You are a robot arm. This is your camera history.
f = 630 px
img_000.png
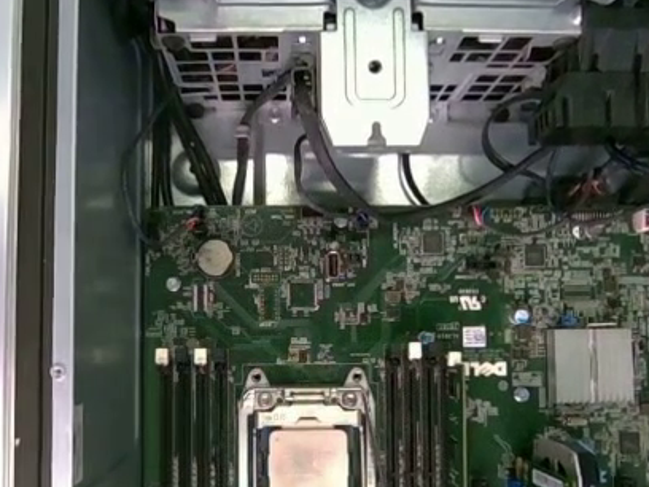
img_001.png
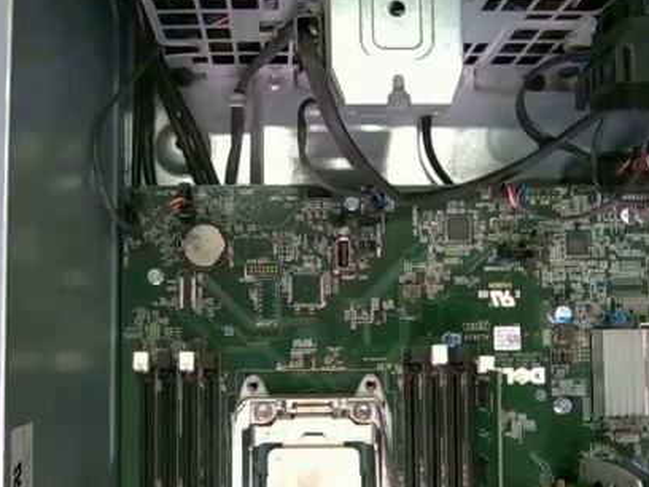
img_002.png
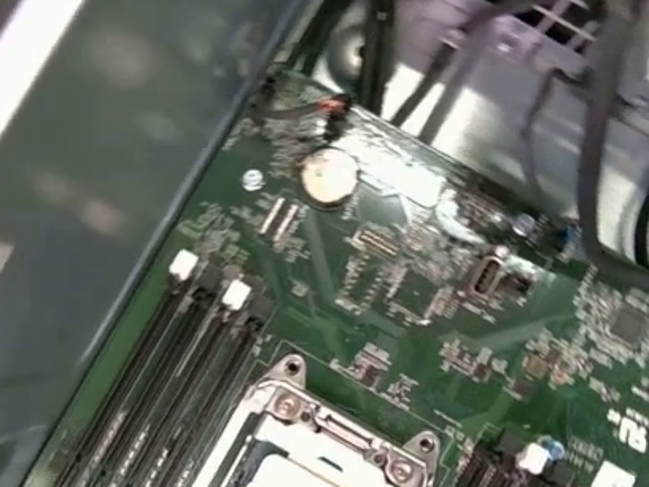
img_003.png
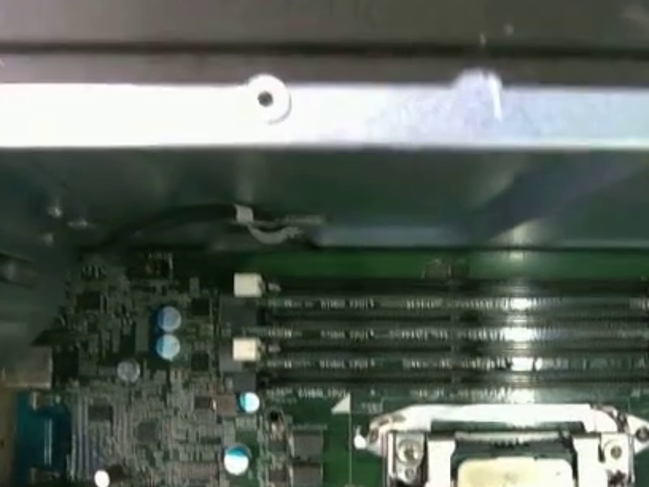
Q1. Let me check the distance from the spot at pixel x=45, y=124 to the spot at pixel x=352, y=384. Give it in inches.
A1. approximately 6.4 inches

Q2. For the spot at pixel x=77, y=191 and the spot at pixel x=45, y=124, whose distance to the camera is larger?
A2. the spot at pixel x=77, y=191

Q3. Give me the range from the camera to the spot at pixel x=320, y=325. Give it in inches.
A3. approximately 8.5 inches

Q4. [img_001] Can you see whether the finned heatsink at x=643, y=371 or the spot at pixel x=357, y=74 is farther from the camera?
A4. the finned heatsink at x=643, y=371

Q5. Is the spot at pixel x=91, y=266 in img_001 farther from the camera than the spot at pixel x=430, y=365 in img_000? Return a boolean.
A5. false

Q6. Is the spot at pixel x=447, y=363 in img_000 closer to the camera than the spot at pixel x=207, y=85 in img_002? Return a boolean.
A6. false

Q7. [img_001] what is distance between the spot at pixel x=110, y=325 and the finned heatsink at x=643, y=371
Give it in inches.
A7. approximately 9.9 inches

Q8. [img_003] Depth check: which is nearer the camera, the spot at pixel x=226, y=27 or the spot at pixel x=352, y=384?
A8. the spot at pixel x=226, y=27

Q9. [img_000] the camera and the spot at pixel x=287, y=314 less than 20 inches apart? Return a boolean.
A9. true

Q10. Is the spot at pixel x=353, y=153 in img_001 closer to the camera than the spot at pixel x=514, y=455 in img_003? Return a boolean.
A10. false

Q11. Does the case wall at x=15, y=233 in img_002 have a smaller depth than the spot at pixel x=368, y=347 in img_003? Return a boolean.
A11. true

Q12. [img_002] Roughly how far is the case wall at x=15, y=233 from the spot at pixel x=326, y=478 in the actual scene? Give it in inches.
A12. approximately 5.6 inches

